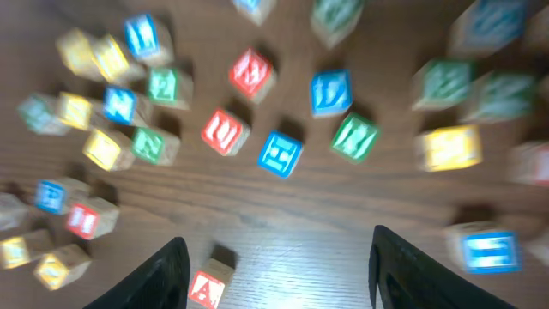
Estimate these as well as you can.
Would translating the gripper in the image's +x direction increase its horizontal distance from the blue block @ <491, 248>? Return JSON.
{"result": false}
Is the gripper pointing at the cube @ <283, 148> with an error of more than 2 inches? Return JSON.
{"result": false}
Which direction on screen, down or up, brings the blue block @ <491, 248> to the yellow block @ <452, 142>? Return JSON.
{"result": "up"}
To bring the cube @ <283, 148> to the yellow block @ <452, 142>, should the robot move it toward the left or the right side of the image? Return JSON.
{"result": "right"}
